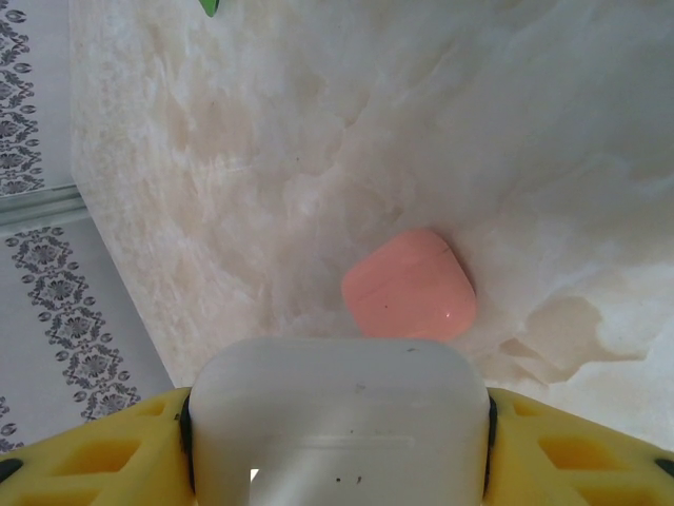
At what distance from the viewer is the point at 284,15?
0.609 feet

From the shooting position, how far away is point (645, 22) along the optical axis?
9.9cm

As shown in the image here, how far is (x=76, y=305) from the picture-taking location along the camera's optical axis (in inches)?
22.92

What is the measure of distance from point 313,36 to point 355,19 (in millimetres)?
25

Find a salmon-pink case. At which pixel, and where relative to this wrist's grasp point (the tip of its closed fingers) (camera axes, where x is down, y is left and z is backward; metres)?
(411, 287), offset (-0.024, -0.027, -0.060)

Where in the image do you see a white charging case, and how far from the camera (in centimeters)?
(339, 422), 7.4 centimeters

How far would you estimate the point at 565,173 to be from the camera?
0.402 feet

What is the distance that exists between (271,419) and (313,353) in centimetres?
1.4

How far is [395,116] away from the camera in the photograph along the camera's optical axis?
0.160 metres

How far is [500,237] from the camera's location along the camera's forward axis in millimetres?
144

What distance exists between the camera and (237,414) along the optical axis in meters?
0.074

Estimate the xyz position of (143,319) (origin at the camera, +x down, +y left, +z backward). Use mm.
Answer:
(83, 259, -551)

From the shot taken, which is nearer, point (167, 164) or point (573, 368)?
point (573, 368)

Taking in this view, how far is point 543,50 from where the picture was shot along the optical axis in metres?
0.116

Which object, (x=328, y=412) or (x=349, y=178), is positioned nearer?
(x=328, y=412)

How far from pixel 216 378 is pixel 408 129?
118 mm

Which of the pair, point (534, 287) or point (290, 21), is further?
point (290, 21)

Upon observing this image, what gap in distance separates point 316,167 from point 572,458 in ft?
0.543

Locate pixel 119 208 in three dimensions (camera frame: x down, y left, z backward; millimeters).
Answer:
(-57, 250, -473)
